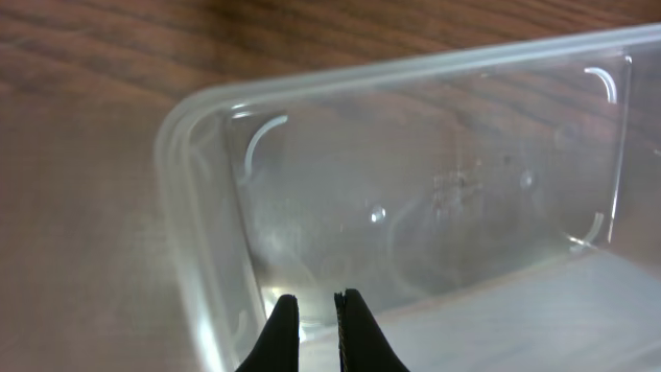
**Question:** the spot at pixel (589, 269) further from lens than the spot at pixel (486, 157)
**Answer:** Yes

**Question:** Work out how far the spot at pixel (206, 216) is from the spot at pixel (85, 120). Use mm.
**Answer:** Approximately 77 mm

**Question:** Camera-to-spot at pixel (262, 288) range? Use mm.
**Answer:** Approximately 218 mm

